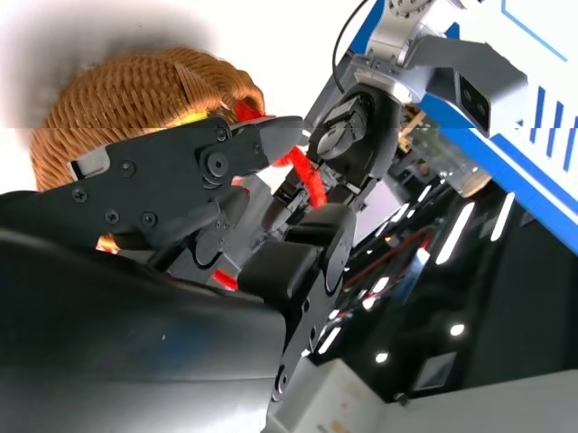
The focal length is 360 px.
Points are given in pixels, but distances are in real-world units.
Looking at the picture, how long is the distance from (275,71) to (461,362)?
4007 mm

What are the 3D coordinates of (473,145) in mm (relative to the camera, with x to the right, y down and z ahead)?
(642, -259, 1247)

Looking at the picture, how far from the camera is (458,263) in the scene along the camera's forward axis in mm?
4514

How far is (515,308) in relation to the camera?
3.564 meters

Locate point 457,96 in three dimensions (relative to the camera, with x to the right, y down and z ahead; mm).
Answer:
(150, -112, 320)

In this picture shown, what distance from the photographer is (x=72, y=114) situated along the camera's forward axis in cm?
22.8

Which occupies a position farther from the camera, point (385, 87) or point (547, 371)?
point (547, 371)

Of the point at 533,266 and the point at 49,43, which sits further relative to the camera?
the point at 533,266

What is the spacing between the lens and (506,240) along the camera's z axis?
4.159 metres

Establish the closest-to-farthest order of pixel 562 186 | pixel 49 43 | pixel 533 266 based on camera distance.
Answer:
pixel 49 43, pixel 562 186, pixel 533 266

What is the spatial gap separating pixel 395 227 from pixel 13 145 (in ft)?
19.527

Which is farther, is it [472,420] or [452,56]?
[472,420]

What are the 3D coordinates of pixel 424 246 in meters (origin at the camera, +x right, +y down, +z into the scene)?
(1.949, 0.403, 5.197)

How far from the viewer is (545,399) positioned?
111.49 inches

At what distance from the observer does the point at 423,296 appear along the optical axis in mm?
4601

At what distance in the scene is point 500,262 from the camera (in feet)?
13.209

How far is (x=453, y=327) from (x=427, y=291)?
2.196 feet

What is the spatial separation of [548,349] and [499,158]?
276.7 centimetres

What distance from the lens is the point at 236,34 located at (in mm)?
365

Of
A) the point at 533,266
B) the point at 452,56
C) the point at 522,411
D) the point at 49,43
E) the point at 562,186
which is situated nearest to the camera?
the point at 49,43

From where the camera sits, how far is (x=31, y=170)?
27.0 centimetres

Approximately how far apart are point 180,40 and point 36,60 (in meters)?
0.122

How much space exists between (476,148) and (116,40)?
1.270 metres
